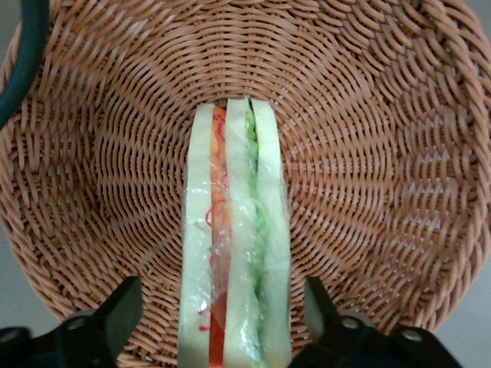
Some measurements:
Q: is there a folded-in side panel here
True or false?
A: False.
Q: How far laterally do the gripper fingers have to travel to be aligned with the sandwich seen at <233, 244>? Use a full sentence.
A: For the fingers to line up with the sandwich seen at <233, 244>, the hand should shift 0.6 cm right.
